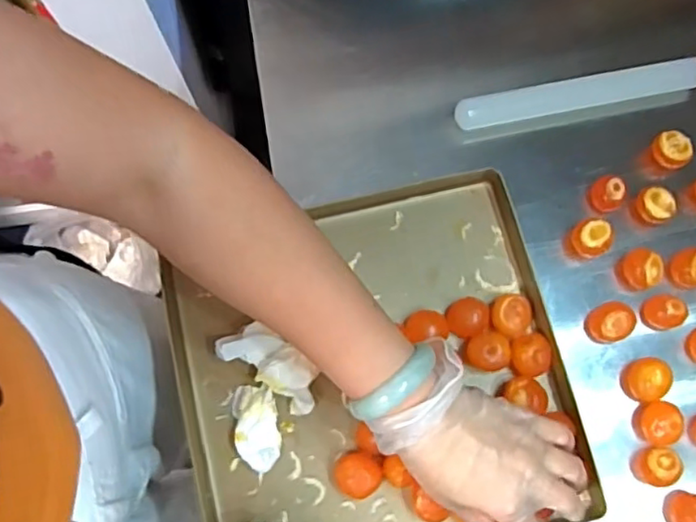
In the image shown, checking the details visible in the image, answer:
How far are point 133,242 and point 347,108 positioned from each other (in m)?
0.535

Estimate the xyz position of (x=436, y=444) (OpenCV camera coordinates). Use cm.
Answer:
(5.4, 11.1, 37.6)

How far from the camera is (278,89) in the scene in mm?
1061

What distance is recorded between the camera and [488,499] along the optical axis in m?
0.376

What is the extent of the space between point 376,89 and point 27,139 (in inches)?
34.85

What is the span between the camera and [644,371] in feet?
1.573

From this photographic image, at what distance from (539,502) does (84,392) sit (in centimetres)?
29.4

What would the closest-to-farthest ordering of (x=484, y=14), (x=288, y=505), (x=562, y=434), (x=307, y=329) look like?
1. (x=307, y=329)
2. (x=562, y=434)
3. (x=288, y=505)
4. (x=484, y=14)

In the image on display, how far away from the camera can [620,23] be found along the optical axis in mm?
915

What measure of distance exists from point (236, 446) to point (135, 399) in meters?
0.092

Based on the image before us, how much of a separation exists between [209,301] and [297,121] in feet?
2.206

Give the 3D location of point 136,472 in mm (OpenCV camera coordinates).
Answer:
(-157, 158, 473)

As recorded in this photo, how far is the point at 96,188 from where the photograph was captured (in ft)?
0.898

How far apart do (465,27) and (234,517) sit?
789 millimetres

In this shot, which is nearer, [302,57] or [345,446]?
[345,446]

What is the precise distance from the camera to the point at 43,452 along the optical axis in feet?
1.136

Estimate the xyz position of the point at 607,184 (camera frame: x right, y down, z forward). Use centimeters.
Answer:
(21.5, -6.4, 51.5)

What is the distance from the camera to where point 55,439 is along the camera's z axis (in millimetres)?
355

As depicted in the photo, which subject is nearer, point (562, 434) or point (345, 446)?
point (562, 434)

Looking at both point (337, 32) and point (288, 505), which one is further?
point (337, 32)

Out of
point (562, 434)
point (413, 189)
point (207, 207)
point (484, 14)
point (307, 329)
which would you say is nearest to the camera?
point (207, 207)

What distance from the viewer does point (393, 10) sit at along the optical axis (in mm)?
941

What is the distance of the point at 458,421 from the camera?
1.254ft
